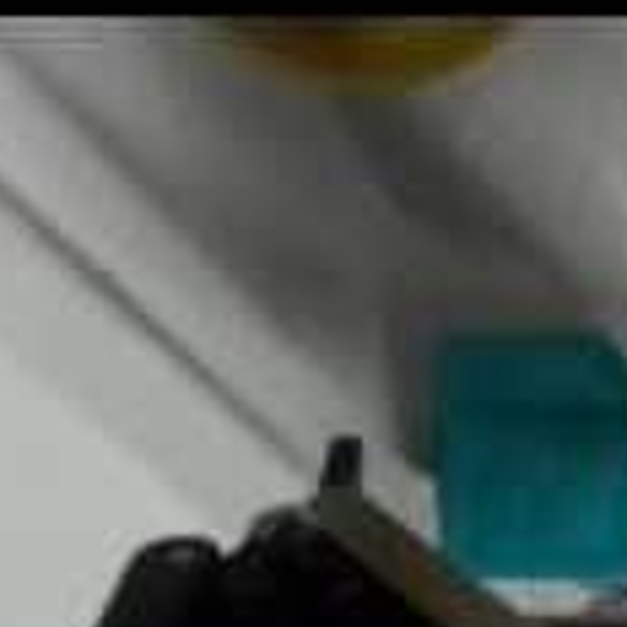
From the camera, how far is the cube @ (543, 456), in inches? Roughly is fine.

Depth: 6 in.

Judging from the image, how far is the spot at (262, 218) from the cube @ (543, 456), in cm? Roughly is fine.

Straight line: 11 cm.

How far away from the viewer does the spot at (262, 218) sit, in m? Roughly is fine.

It's 0.20 m away.

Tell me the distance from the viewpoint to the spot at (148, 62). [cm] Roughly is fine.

Roughly 20 cm.

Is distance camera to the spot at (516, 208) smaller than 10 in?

yes

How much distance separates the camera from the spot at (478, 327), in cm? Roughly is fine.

20 cm from the camera.

